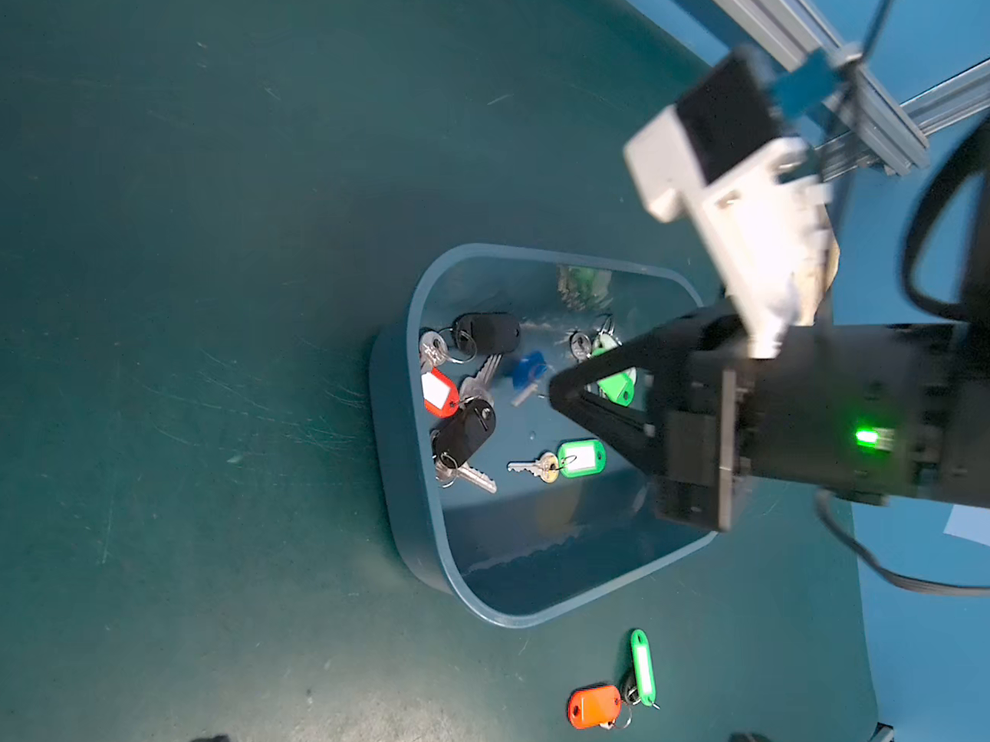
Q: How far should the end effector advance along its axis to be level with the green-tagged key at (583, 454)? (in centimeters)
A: Approximately 24.2 centimetres
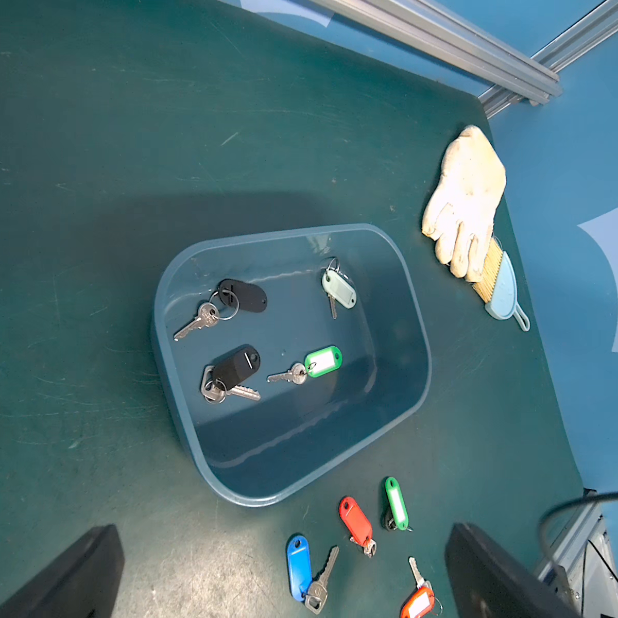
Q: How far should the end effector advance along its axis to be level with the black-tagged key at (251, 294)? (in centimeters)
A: Approximately 21.9 centimetres
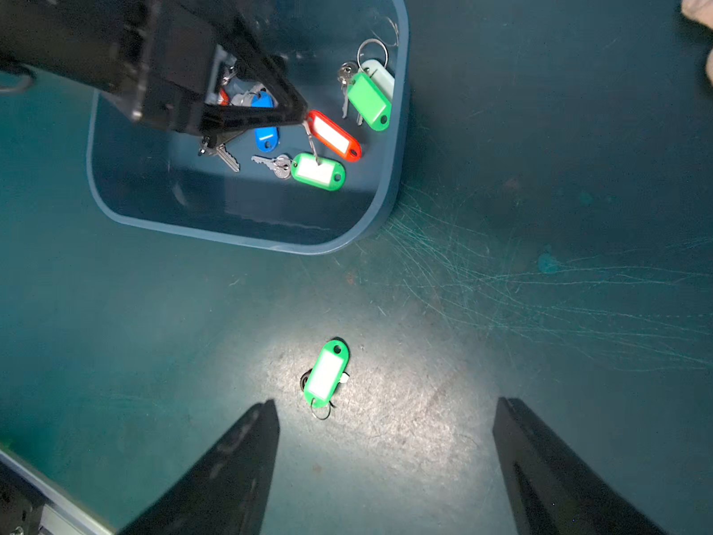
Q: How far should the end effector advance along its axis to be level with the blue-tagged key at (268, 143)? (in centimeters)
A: Approximately 21.5 centimetres
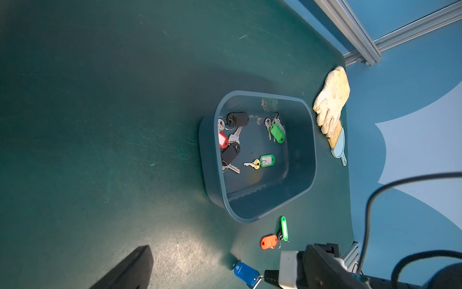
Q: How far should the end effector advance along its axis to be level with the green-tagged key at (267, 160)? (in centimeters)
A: Approximately 22.2 centimetres
